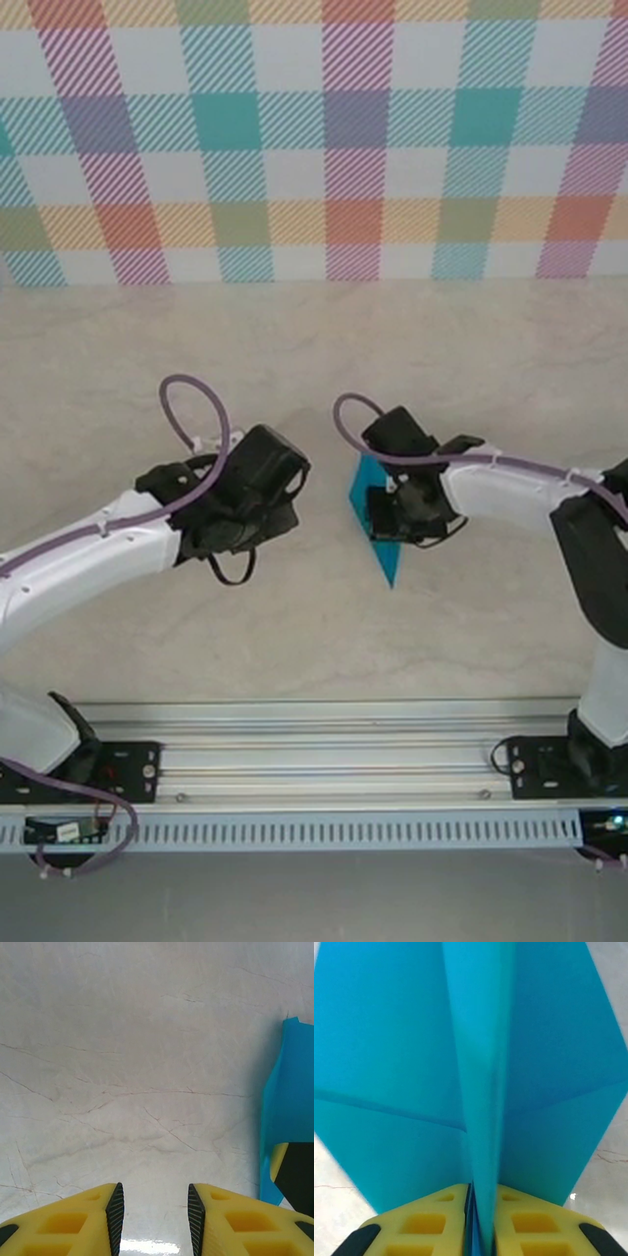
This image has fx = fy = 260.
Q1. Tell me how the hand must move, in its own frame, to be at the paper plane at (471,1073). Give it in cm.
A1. My fingers reach the paper plane at (471,1073) once I move 0.2 cm to the left, 4.2 cm up and 1.4 cm forward.

